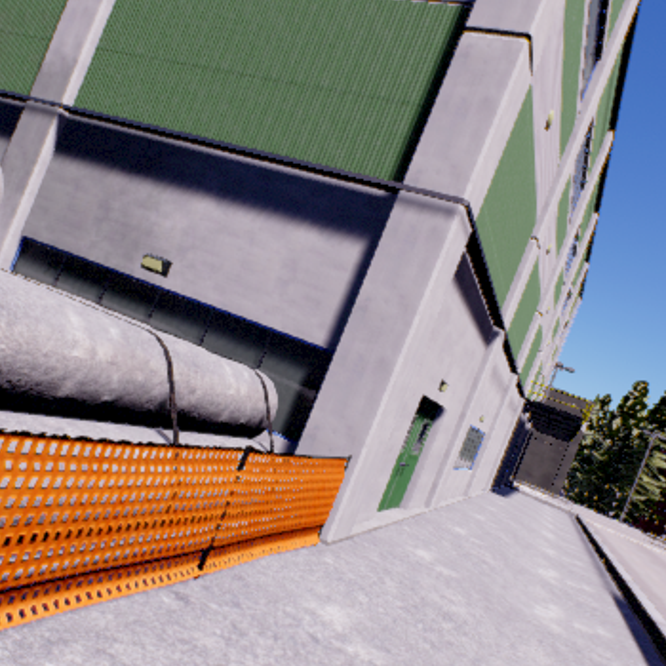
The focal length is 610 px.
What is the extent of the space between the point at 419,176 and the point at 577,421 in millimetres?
26986

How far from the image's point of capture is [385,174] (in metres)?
9.37

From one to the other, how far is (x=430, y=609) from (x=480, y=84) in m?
7.18

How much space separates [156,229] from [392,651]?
7754 millimetres

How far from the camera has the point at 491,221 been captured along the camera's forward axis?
1159cm

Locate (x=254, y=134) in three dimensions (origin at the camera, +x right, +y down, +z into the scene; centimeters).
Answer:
(-133, -328, 1031)

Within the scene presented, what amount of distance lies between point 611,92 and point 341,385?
58.6ft

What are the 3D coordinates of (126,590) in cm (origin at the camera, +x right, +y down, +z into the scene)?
(-154, 192, 434)

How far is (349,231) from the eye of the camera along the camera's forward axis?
9.36 m

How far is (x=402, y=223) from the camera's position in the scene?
8877 millimetres

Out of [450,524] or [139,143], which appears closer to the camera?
[139,143]

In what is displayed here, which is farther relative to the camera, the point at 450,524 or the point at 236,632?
the point at 450,524

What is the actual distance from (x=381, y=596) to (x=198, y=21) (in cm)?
1010

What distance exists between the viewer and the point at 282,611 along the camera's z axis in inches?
212

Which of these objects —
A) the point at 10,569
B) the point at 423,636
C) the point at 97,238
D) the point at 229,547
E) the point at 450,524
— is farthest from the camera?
the point at 450,524

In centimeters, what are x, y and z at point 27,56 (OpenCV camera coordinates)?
(-629, -565, 1258)

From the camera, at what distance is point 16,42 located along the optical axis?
41.9ft

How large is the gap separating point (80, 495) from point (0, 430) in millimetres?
816

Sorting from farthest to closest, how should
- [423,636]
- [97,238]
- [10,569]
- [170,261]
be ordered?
1. [97,238]
2. [170,261]
3. [423,636]
4. [10,569]

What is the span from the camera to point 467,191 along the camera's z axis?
8.69m

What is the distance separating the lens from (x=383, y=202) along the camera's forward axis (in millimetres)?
9280

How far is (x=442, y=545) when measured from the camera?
1177cm

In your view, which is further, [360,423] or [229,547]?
[360,423]
